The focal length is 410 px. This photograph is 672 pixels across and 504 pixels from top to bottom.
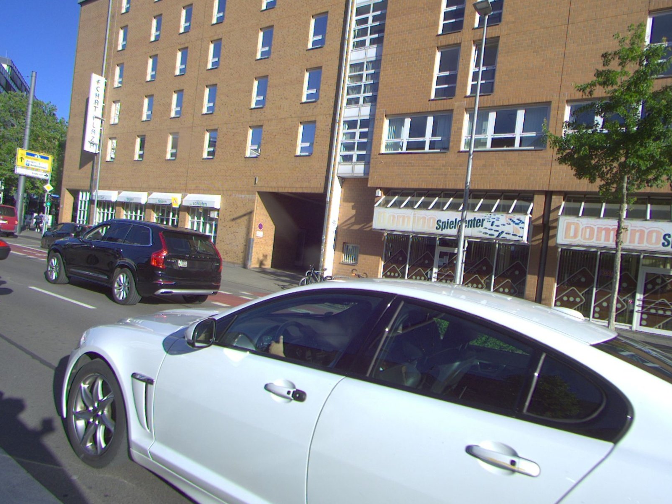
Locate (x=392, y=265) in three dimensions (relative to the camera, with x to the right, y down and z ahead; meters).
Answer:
(2.73, 0.63, 19.70)

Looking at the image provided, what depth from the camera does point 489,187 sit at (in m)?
16.5

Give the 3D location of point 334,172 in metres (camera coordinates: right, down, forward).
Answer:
(-0.03, -3.84, 20.98)

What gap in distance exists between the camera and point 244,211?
80.4ft

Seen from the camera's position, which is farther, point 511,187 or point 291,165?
point 291,165

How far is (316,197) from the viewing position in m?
23.4

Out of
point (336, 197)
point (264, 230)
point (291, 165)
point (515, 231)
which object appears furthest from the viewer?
point (264, 230)

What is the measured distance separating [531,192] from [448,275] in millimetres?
4778

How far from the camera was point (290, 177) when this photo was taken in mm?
22633

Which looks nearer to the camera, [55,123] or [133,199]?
[133,199]

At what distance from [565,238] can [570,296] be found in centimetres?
244

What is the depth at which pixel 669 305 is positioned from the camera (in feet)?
44.0

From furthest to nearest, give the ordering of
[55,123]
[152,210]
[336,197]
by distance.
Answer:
[55,123]
[152,210]
[336,197]

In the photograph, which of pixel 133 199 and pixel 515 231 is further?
pixel 133 199

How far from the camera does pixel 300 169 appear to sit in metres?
22.2

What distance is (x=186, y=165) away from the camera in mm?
27882

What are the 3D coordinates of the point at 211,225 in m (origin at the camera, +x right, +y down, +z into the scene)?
(-7.77, -1.57, 26.75)

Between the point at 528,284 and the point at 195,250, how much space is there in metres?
12.5

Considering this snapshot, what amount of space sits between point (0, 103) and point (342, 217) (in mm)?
76040

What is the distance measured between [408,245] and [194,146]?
633 inches

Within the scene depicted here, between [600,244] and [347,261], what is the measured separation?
11336mm

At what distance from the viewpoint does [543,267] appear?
51.6 feet

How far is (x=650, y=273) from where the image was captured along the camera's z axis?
45.6 feet
